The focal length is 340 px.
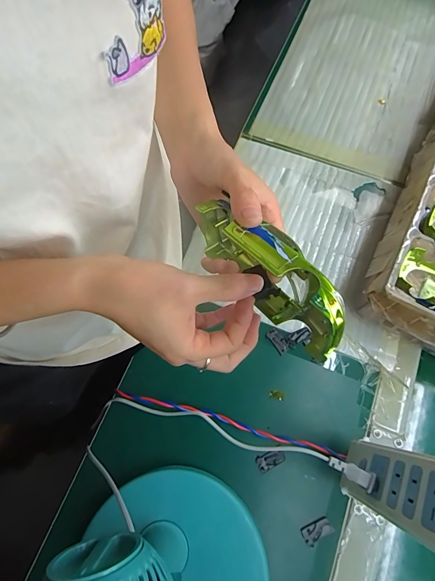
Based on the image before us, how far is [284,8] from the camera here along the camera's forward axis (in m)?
2.009

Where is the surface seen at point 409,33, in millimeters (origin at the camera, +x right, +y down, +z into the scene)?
(354, -473, 624)

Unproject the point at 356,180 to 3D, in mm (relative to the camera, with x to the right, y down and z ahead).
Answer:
(214, -170, 521)

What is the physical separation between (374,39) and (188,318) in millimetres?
695

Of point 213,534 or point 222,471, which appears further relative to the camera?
point 222,471

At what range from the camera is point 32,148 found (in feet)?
0.572

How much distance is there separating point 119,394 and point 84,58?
35.0 centimetres

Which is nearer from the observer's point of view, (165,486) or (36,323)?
(36,323)

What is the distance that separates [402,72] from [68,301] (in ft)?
2.264

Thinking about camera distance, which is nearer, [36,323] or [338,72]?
[36,323]

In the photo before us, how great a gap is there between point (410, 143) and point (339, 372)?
0.390 meters

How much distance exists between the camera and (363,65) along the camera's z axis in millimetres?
597

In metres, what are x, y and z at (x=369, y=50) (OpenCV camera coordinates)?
(0.275, -0.433, 0.611)

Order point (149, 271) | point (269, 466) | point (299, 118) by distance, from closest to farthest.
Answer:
point (149, 271) → point (269, 466) → point (299, 118)

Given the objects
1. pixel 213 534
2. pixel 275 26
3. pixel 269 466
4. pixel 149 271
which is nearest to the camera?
pixel 149 271

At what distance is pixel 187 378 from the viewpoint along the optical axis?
427 millimetres

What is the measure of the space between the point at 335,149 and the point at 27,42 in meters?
0.493

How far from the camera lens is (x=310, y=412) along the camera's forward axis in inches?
16.19

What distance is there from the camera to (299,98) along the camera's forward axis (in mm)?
573

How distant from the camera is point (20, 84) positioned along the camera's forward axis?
15.2 centimetres

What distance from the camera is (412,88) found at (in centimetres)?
57.9

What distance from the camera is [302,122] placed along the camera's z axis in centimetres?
56.0
